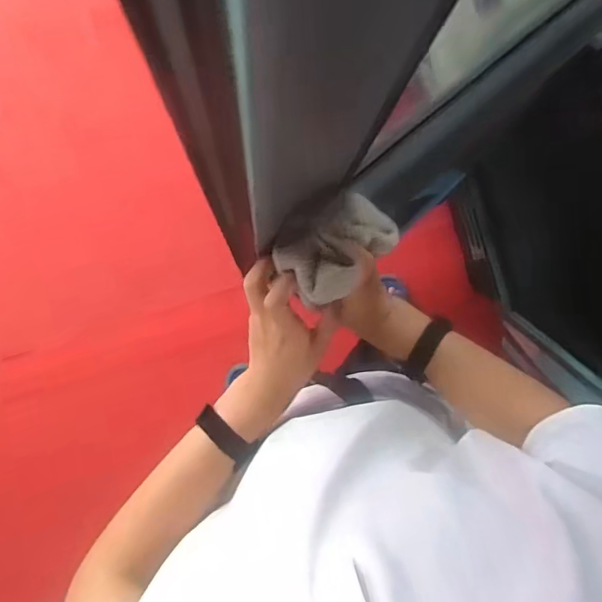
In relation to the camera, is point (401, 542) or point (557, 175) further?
point (557, 175)

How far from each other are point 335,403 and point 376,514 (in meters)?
0.24

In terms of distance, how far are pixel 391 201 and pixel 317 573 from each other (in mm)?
516

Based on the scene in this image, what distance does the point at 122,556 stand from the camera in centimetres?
43.1

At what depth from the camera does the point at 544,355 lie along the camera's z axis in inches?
45.05

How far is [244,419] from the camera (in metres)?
0.51

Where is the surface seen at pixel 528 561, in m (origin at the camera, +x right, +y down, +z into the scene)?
(0.119, 0.136, 0.262)

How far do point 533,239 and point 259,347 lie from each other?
1007 millimetres

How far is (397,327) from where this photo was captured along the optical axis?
1.784ft

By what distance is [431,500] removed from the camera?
31.9 cm

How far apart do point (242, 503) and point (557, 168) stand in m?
1.07

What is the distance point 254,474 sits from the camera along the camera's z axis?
0.46 meters

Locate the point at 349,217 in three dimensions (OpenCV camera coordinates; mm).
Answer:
(45, -78, 468)

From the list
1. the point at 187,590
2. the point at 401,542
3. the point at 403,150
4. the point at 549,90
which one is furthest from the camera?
the point at 549,90

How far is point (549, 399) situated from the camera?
0.50 m

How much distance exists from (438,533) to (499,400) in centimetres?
25.3

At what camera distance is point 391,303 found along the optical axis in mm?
543

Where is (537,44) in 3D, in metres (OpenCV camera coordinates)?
(0.314, -0.340, 0.665)

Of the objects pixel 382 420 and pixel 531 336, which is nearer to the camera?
pixel 382 420

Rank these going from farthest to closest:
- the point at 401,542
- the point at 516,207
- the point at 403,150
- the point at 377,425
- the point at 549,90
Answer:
the point at 516,207 → the point at 549,90 → the point at 403,150 → the point at 377,425 → the point at 401,542

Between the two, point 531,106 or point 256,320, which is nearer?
point 256,320

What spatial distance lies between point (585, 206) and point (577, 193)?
1.35 inches

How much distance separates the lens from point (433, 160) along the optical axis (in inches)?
28.23
